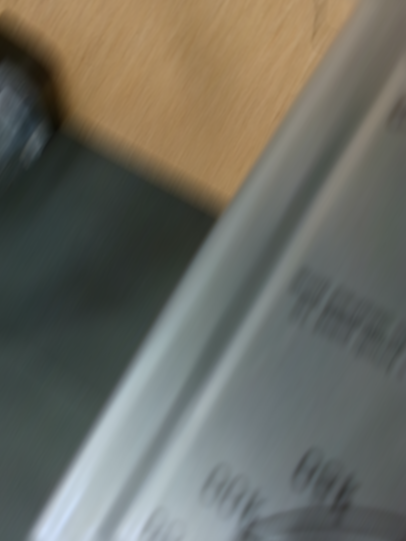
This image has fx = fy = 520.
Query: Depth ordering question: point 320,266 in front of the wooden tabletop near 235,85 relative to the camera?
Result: Yes.
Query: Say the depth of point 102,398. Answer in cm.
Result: 40.4cm.
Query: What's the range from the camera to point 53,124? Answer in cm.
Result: 45.9cm.
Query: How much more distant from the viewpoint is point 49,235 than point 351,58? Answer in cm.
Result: 39.9cm.
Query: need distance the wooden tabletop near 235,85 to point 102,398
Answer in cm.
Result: 25.2cm.
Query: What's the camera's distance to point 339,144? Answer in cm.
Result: 6.1cm.
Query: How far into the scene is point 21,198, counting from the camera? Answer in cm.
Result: 48.0cm.
